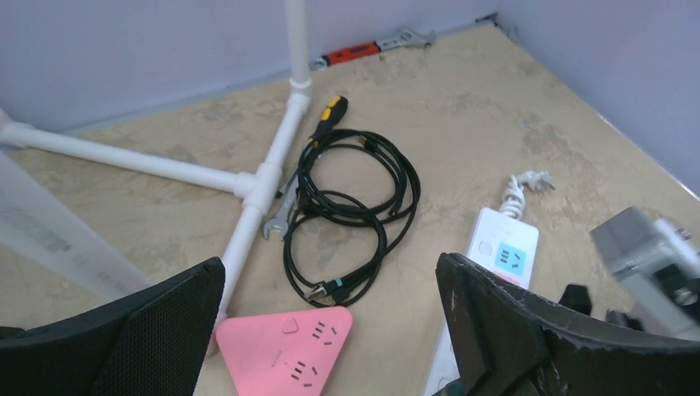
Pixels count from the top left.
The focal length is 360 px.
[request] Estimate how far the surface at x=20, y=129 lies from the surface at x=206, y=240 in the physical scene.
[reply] 0.300 meters
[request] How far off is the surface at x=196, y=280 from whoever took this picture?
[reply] 0.120 meters
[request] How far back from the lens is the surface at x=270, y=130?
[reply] 0.536 meters
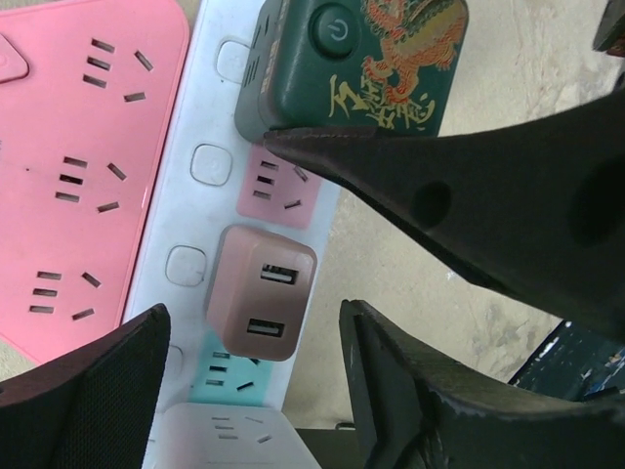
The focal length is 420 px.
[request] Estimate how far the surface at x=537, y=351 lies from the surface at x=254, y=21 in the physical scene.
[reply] 0.279 meters
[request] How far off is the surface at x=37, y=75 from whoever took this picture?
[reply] 0.131 meters
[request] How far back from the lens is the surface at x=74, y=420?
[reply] 0.064 meters
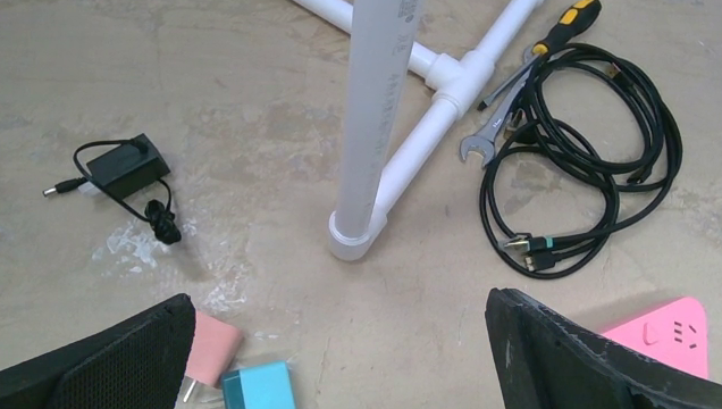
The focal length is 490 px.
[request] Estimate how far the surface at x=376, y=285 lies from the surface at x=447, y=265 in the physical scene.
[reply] 0.063 meters
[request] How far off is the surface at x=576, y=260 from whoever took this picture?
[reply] 0.416 meters
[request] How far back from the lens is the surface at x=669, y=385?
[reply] 0.077 meters
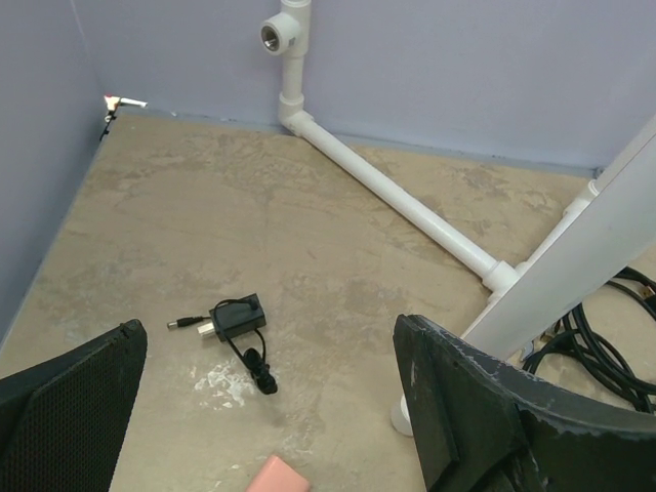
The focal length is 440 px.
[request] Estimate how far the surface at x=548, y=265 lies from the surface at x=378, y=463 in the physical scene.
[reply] 0.272 meters
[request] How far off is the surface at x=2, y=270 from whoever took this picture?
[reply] 0.418 meters
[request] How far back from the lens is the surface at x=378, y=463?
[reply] 0.388 meters
